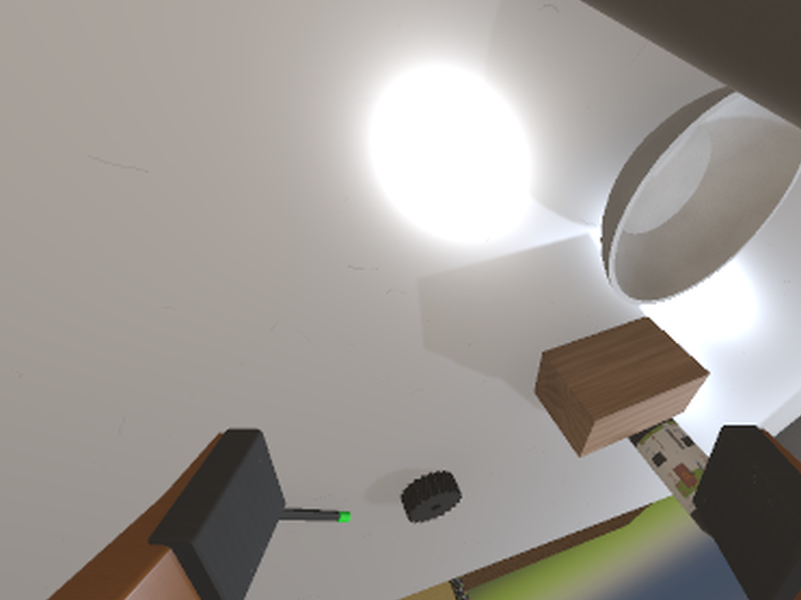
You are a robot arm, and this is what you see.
Operator: How close are the fingertips to the bowl at (x=696, y=195), distance-wise? Use a full sentence.
Robot: From the fingertips, the distance to the bowl at (x=696, y=195) comes to 19.7 centimeters.
Operator: Relative distance to fingertips: is the block at (x=616, y=383) or the gear at (x=428, y=495) closer? Use a full sentence.
Robot: Of the block at (x=616, y=383) and the gear at (x=428, y=495), the manipulator's fingertips sit nearer to the block.
Operator: How far in front of the tool tip does the point at (x=601, y=1) sit along the approach axis, ignoring sideways offset? Use a full sentence.
Robot: Looking down the gripper's axis, the fingertips are behind the point at (x=601, y=1) by 6.4 centimeters.
